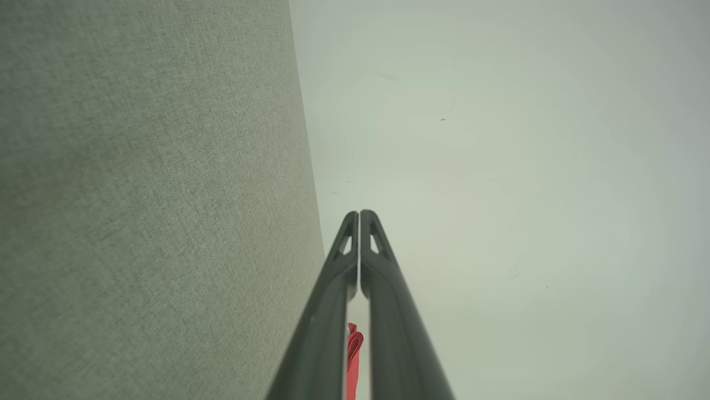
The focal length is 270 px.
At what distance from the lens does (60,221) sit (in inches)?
4.43

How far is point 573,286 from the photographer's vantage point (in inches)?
23.06
